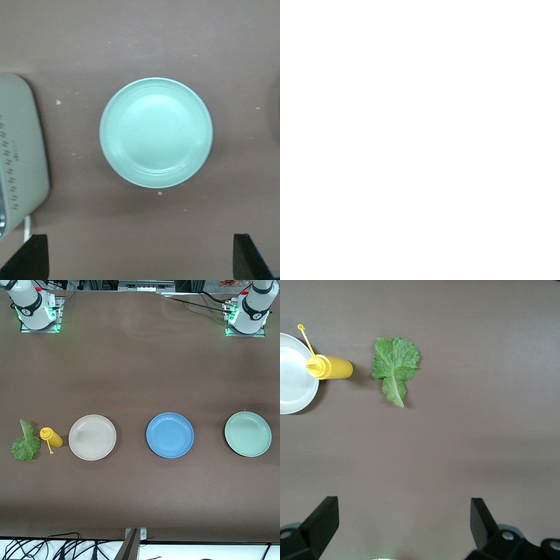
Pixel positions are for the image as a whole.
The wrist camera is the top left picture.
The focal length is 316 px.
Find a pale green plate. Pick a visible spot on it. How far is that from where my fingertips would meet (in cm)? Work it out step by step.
Where the fingertips would meet: pixel (141, 240), depth ≈ 16.4 cm
Pale green plate: pixel (155, 131), depth ≈ 57.8 cm
Ahead = object depth - fingertip depth = 57.8 - 16.4 = 41.4 cm
Right of the fingertips ≈ -0.1 cm
Down from the fingertips ≈ -4.4 cm
Distance = √(ahead² + right² + down²) = √(41.4² + (-0.1)² + (-4.4)²) = 41.6 cm
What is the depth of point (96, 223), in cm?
60.6
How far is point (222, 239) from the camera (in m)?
0.605
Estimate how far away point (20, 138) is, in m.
0.489
